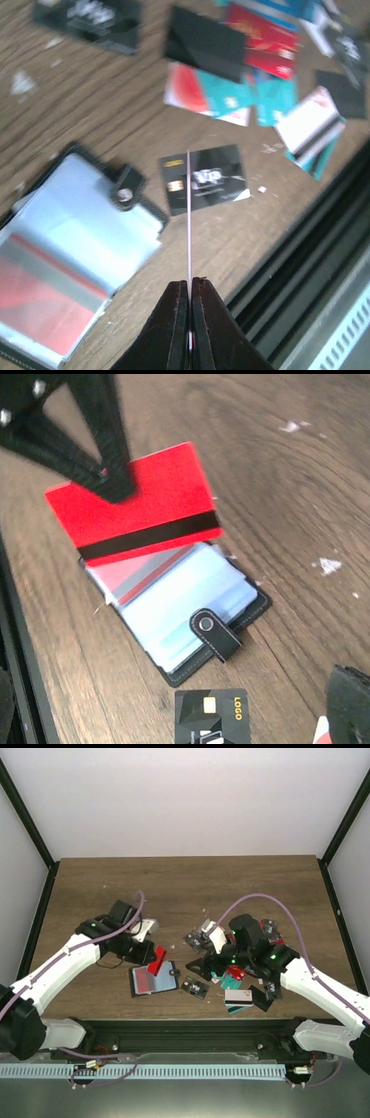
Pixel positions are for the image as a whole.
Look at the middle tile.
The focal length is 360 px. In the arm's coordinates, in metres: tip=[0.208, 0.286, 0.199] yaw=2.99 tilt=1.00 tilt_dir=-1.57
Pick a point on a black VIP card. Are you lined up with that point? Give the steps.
Black VIP card: pixel (211, 739)
Spot straight below the gripper: (231, 742)
Error right in the picture ≈ -0.013 m
Error up in the picture ≈ 0.002 m
Picture right, in the arm's axes = (cos(yaw), sin(yaw)) = (cos(2.99), sin(2.99)) = (-0.989, 0.151)
Picture up, in the arm's axes = (-sin(yaw), cos(yaw)) = (-0.151, -0.989)
Move = error right × picture right + error up × picture up = -0.013 × (-0.989, 0.151) + 0.002 × (-0.151, -0.989) = (0.013, -0.004) m
Target = tip + move = (0.208, 0.286) + (0.013, -0.004) = (0.221, 0.282) m
Length of the move = √(0.013² + (-0.004)²) = 0.014 m
Lined up (within 0.02 m)? 0.014 < 0.02, so yes
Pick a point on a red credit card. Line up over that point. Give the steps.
Red credit card: pixel (137, 503)
Spot straight below the gripper: (231, 742)
Error right in the picture ≈ -0.026 m
Error up in the picture ≈ 0.101 m
Picture right, in the arm's axes = (cos(yaw), sin(yaw)) = (cos(2.99), sin(2.99)) = (-0.989, 0.151)
Picture up, in the arm's axes = (-sin(yaw), cos(yaw)) = (-0.151, -0.989)
Move = error right × picture right + error up × picture up = -0.026 × (-0.989, 0.151) + 0.101 × (-0.151, -0.989) = (0.010, -0.104) m
Target = tip + move = (0.208, 0.286) + (0.010, -0.104) = (0.218, 0.182) m
Length of the move = √(0.010² + (-0.104)²) = 0.104 m
Already lined up (within 0.02 m)? 0.104 ≥ 0.02, so no
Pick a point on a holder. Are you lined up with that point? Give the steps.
Holder: pixel (178, 604)
Spot straight below the gripper: (231, 742)
Error right in the picture ≈ -0.031 m
Error up in the picture ≈ 0.098 m
Picture right, in the arm's axes = (cos(yaw), sin(yaw)) = (cos(2.99), sin(2.99)) = (-0.989, 0.151)
Picture up, in the arm's axes = (-sin(yaw), cos(yaw)) = (-0.151, -0.989)
Move = error right × picture right + error up × picture up = -0.031 × (-0.989, 0.151) + 0.098 × (-0.151, -0.989) = (0.016, -0.102) m
Target = tip + move = (0.208, 0.286) + (0.016, -0.102) = (0.224, 0.184) m
Length of the move = √(0.016² + (-0.102)²) = 0.103 m
Lined up (within 0.02 m)? 0.103 ≥ 0.02, so no
